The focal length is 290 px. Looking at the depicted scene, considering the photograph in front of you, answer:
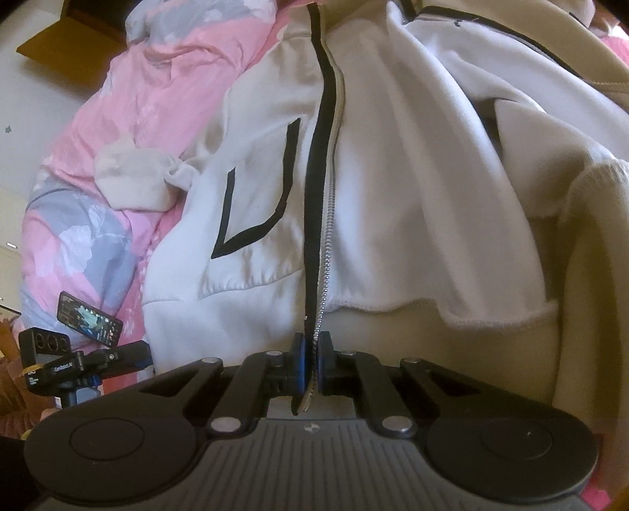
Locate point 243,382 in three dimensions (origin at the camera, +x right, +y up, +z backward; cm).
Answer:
(-2.0, -3.1, -7.5)

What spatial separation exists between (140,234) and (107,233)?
0.259ft

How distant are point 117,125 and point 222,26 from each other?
33.4 centimetres

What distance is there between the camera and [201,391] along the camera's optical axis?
0.071 metres

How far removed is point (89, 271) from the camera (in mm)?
451

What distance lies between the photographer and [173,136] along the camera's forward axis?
476mm

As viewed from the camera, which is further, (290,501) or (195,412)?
(195,412)

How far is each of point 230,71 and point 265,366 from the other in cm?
61.6

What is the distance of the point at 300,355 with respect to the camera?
0.101 meters

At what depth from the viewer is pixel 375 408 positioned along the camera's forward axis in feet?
0.207

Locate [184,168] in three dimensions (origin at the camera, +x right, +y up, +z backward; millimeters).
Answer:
(-187, 145, -372)

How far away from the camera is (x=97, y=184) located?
17.93 inches

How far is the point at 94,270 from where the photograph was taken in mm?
454

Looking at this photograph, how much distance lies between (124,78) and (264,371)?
85.5 centimetres

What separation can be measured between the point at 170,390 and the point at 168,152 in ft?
1.739

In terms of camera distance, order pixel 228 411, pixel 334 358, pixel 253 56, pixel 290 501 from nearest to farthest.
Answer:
pixel 290 501, pixel 228 411, pixel 334 358, pixel 253 56

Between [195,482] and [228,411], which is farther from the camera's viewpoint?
[228,411]

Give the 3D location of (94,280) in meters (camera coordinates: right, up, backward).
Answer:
(-0.434, -0.019, -0.456)

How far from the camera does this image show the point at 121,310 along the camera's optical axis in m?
0.491

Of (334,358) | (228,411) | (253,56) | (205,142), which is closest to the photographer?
(228,411)

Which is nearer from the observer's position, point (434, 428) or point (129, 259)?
point (434, 428)

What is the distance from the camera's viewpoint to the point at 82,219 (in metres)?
0.449

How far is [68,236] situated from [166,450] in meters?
0.630
